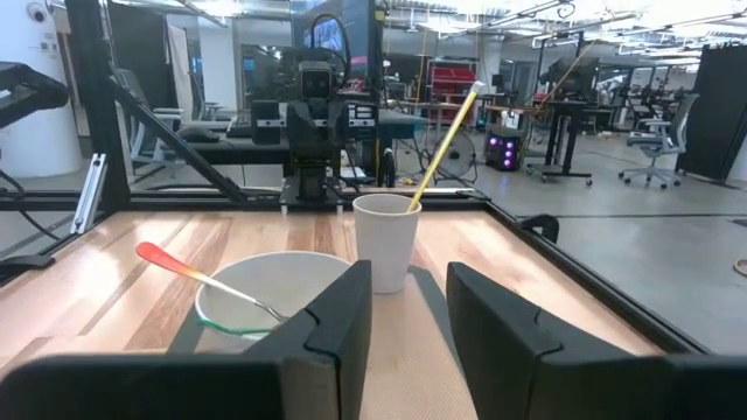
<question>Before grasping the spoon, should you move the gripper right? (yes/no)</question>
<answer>no</answer>
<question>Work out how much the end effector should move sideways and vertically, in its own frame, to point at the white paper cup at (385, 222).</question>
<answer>right by 0.1 centimeters and down by 10.4 centimeters</answer>
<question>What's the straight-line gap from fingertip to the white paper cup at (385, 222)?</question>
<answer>32.0 centimeters</answer>
